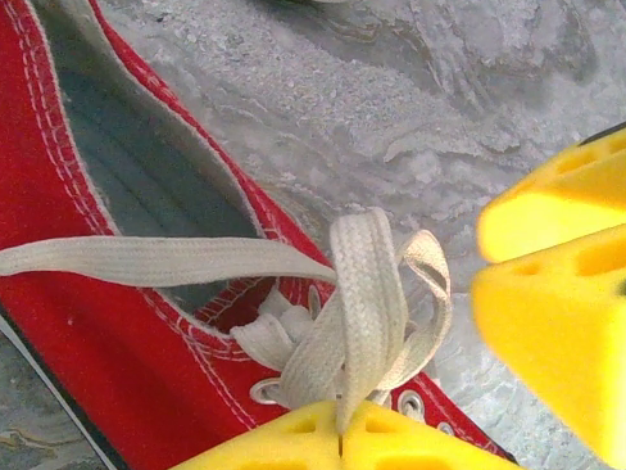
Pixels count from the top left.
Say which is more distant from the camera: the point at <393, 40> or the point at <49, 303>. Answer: The point at <393, 40>, by depth.
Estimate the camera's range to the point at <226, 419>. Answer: 10.9 centimeters from the camera.
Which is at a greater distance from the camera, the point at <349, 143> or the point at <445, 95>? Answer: The point at <445, 95> is the farther one.
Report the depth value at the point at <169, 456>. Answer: 11.6 centimeters from the camera.
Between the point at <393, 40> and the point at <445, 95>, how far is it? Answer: Just about 4.3 centimeters.
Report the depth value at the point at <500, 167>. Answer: Around 28.8 centimeters.
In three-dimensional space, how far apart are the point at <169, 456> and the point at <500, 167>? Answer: Estimated: 24.1 centimeters.
